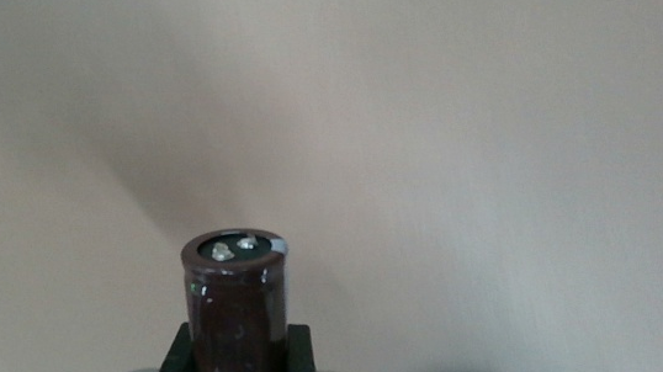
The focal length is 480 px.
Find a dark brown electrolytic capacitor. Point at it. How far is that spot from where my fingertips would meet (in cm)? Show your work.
Where the fingertips would meet: at (243, 368), depth: about 16.4 cm
Dark brown electrolytic capacitor: at (237, 331), depth: about 12.1 cm
Ahead = object depth - fingertip depth = 12.1 - 16.4 = -4.3 cm
Right of the fingertips: about 0.1 cm
Down from the fingertips: about -2.6 cm
Straight-line distance = sqrt(ahead^2 + right^2 + down^2) = sqrt((-4.3)^2 + 0.1^2 + (-2.6)^2) = 5.0 cm
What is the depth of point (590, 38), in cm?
19.5
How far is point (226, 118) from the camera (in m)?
0.212
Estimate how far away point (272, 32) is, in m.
0.202
